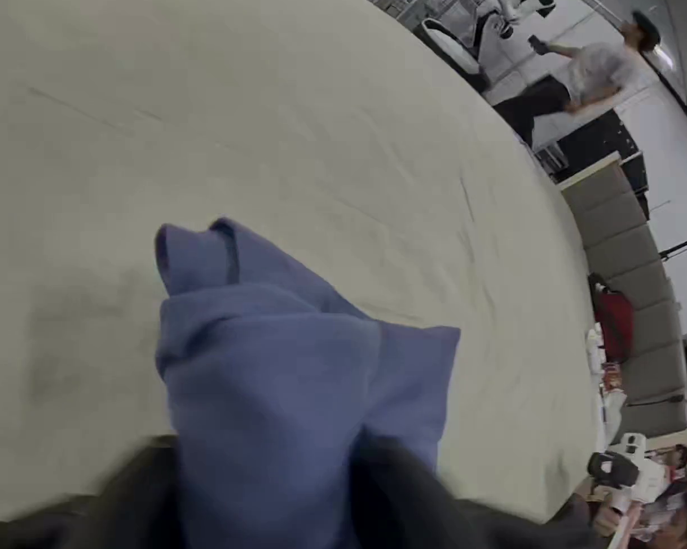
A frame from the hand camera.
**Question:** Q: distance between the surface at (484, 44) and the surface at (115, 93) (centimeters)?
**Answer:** 273.7 cm

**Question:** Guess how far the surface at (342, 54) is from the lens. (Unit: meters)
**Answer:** 0.380 m

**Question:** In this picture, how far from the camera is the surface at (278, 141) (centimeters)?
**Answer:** 23.9 cm

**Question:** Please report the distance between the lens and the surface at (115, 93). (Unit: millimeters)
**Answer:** 163 mm

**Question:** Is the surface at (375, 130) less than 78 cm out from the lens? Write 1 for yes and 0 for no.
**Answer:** 1

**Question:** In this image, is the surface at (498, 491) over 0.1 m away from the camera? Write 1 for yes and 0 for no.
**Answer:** 1

